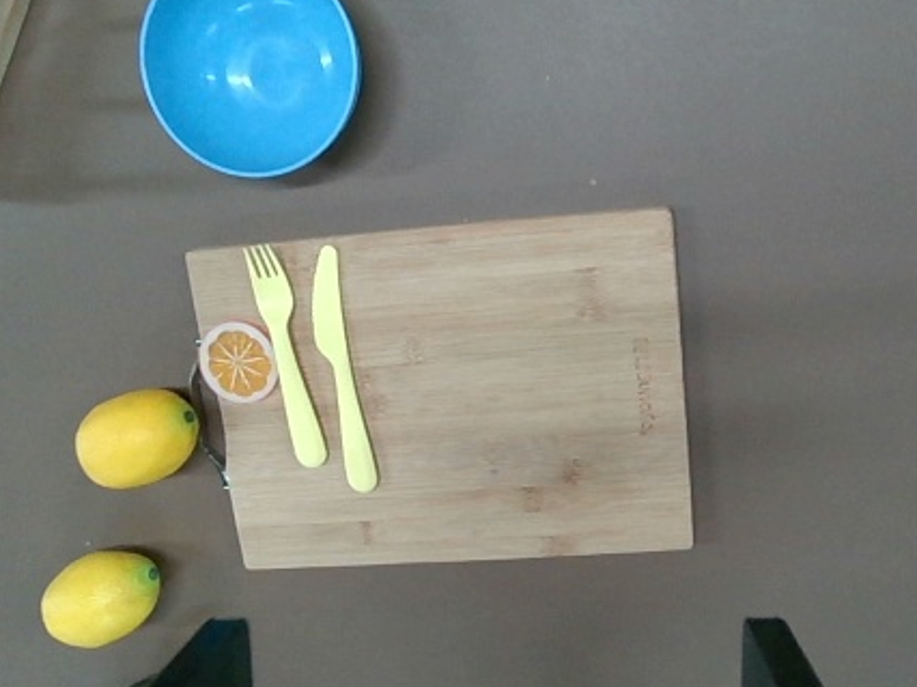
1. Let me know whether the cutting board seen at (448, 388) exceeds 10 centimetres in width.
Yes
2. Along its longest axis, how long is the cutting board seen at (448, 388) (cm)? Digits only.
34.3
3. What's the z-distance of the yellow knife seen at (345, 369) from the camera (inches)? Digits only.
22.7
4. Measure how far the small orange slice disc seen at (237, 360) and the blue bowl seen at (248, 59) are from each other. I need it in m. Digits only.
0.202
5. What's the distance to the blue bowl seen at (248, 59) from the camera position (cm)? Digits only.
53.6
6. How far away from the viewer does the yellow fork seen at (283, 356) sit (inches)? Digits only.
22.6
